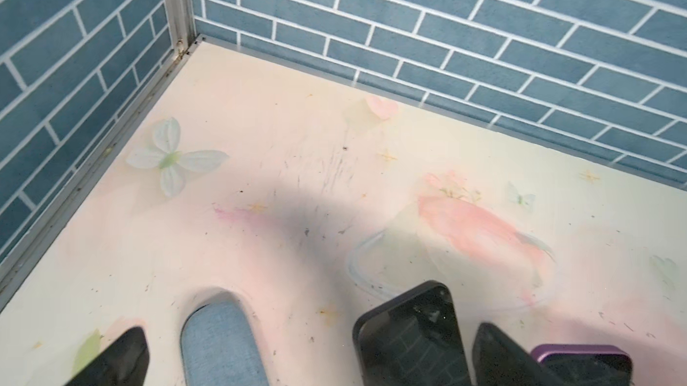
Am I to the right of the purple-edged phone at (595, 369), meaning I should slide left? No.
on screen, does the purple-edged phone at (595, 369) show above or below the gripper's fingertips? Below.
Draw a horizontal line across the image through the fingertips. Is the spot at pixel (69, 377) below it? Yes.
